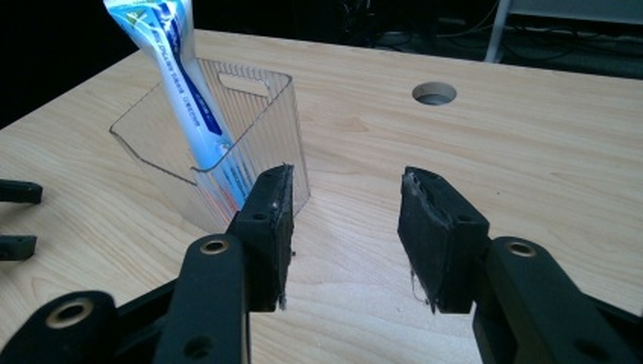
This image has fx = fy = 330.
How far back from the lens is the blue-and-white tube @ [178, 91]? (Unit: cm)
The depth is 22.6 cm.

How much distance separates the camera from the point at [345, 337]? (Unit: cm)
Its depth is about 21.4 cm.

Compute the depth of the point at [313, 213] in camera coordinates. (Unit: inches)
Looks like 11.3 in.

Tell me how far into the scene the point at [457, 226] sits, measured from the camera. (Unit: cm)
Maybe 7.2 cm.

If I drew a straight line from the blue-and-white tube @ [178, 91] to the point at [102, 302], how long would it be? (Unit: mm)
approx 197 mm

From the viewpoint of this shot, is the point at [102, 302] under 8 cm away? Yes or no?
yes

